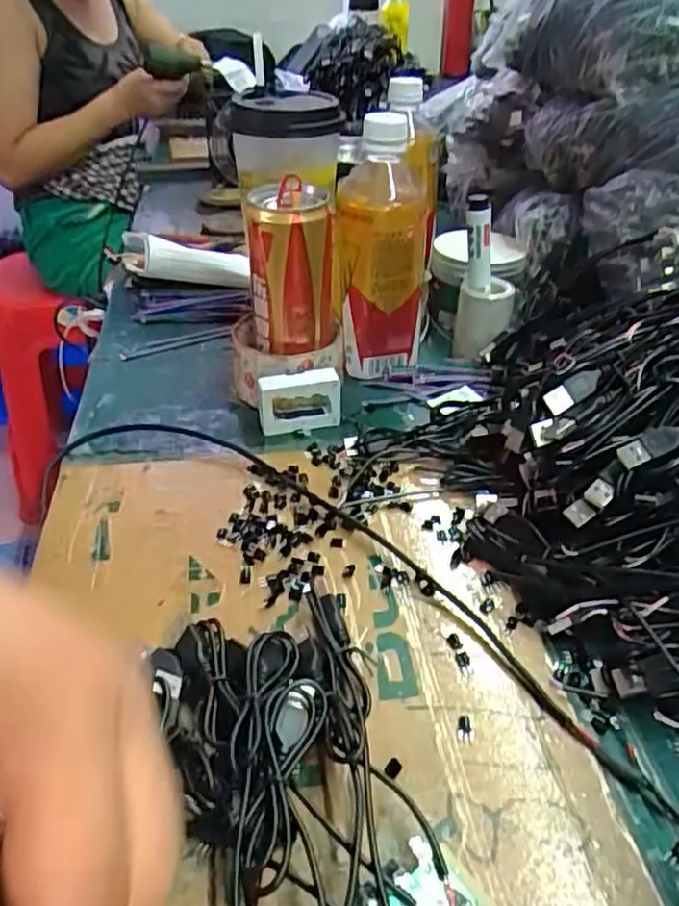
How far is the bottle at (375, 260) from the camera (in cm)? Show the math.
Opposite edges: (380, 112), (380, 377)
Real size: about 19.9 cm
Size in pixels = 377 - 112 = 265 px
Focal length: about 680 px
Depth = focal length * real size / size in pixels = 680 * 19.9 / 265 = 51.1 cm
